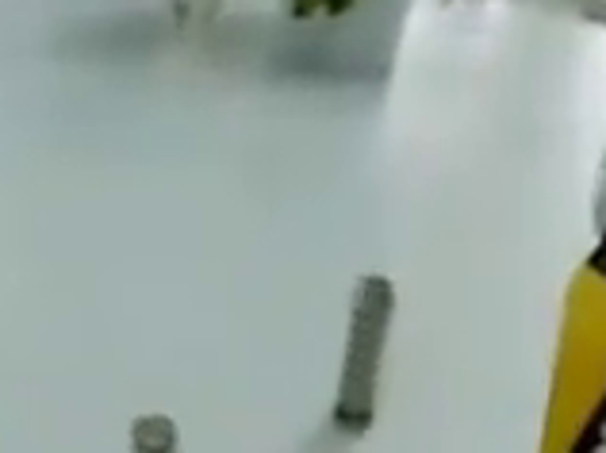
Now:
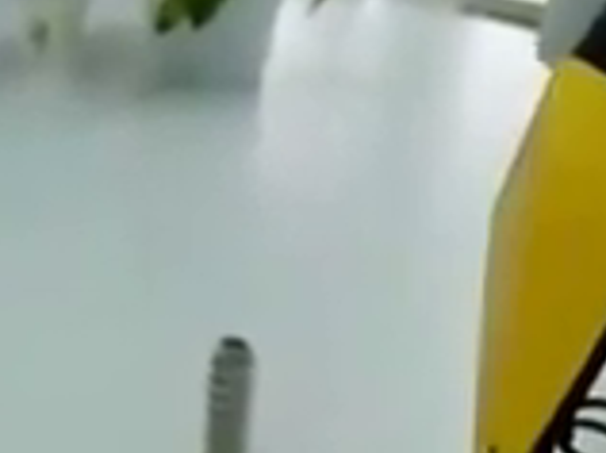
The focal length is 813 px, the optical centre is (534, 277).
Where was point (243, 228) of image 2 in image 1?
[375, 199]
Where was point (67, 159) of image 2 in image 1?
[206, 126]
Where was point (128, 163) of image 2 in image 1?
[265, 134]
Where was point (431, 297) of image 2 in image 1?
[550, 274]
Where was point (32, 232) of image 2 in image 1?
[174, 187]
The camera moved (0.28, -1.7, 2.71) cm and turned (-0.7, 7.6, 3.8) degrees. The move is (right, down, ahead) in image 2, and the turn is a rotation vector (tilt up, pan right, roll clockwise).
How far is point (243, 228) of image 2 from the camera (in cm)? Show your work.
In image 1: (375, 199)
Lens distortion: too large to triangulate
Depth ≈ 46.0 cm
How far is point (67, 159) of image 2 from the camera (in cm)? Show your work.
In image 1: (206, 126)
Lens distortion: too large to triangulate
Depth ≈ 49.2 cm
